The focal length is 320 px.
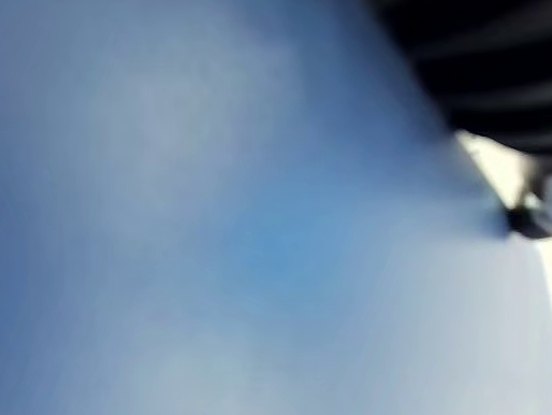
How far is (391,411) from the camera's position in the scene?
2.93 inches

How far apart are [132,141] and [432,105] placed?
113mm

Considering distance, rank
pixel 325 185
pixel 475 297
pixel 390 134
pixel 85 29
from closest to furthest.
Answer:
pixel 85 29 → pixel 325 185 → pixel 390 134 → pixel 475 297

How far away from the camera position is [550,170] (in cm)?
17.0

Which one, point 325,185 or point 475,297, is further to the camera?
point 475,297

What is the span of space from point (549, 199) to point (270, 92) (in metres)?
0.204

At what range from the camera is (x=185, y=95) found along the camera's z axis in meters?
0.049

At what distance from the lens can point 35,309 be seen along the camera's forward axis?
3.4 centimetres

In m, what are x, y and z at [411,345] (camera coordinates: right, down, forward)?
(0.036, 0.036, 0.084)

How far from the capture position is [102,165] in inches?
1.60

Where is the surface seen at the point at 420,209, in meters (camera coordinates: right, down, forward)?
(0.040, 0.000, 0.091)

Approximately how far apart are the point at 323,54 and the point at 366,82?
0.059ft

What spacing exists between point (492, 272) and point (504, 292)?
0.013m

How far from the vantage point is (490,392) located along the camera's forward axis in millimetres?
108

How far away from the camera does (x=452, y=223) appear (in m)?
0.101

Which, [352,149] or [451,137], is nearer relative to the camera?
[352,149]

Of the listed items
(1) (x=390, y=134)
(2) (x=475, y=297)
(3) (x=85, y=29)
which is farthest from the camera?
(2) (x=475, y=297)

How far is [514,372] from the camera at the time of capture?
0.410 feet

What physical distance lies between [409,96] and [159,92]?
91mm

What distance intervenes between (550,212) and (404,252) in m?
0.131

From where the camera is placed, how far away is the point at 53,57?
38 millimetres

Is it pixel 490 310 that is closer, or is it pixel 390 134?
pixel 390 134

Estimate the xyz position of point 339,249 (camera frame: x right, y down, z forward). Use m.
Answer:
(0.013, 0.008, 0.065)
